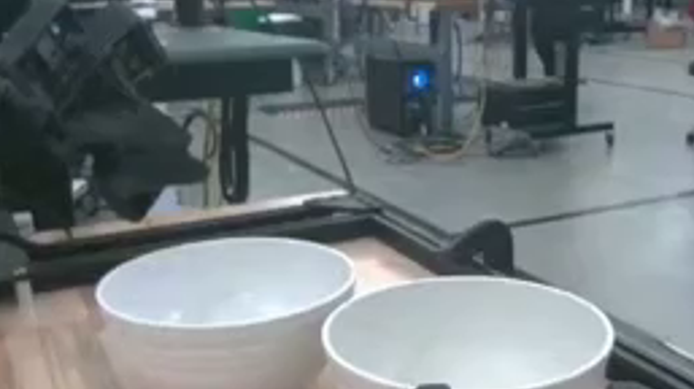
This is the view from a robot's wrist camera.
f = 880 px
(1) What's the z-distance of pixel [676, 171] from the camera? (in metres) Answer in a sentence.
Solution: The camera sees pixel [676, 171] at a depth of 4.183 m.
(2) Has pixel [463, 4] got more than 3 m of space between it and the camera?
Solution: Yes.
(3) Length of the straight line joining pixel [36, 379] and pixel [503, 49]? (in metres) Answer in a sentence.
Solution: The Euclidean distance from pixel [36, 379] to pixel [503, 49] measures 4.359 m.
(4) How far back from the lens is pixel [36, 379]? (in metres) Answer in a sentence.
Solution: The camera is separated from pixel [36, 379] by 0.573 m.
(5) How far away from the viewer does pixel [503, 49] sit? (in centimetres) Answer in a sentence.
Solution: From the viewpoint of this photo, pixel [503, 49] is 471.1 cm away.
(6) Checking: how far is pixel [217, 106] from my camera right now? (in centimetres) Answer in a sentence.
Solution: The depth of pixel [217, 106] is 154.0 cm.
